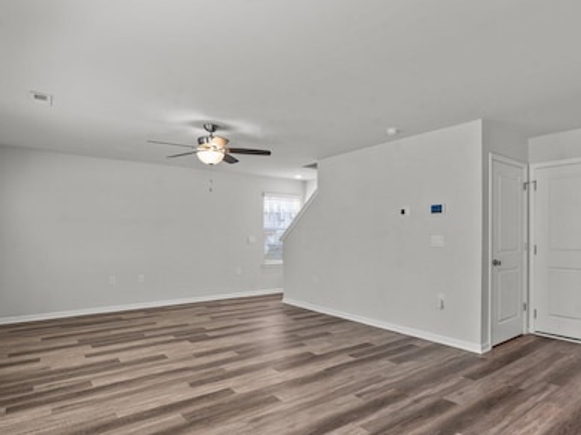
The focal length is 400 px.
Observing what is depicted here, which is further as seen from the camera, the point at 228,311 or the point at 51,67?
the point at 228,311

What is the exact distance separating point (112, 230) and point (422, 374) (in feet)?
18.9

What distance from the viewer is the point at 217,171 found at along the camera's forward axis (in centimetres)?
813

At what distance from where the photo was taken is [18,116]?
195 inches

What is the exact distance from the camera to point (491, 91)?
131 inches

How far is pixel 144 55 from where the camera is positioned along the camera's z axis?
123 inches

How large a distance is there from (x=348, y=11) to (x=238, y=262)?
6586 millimetres

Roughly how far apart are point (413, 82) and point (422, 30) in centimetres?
84

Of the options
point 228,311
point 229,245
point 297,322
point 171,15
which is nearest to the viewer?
point 171,15

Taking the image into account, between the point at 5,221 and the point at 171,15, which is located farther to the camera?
the point at 5,221

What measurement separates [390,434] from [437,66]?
2.62 meters

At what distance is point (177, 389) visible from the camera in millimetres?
3417

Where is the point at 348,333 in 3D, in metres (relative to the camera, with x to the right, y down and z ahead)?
(0.77, 1.50, 5.03)

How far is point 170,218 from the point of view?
7772mm

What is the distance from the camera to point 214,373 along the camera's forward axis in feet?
12.3

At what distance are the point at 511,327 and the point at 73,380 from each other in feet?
14.9

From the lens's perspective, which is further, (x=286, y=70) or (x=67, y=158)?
(x=67, y=158)

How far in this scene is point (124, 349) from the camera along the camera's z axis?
475cm

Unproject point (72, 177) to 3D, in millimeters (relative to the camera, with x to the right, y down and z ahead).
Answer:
(-3341, -608, 7008)

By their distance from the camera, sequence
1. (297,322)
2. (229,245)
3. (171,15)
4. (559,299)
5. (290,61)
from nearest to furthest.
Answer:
(171,15)
(290,61)
(559,299)
(297,322)
(229,245)

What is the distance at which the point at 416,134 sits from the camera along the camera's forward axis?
15.9 feet

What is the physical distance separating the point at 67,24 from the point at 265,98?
1.60m

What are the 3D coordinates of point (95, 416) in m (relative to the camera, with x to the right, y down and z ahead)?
(-1.33, 1.40, 3.01)
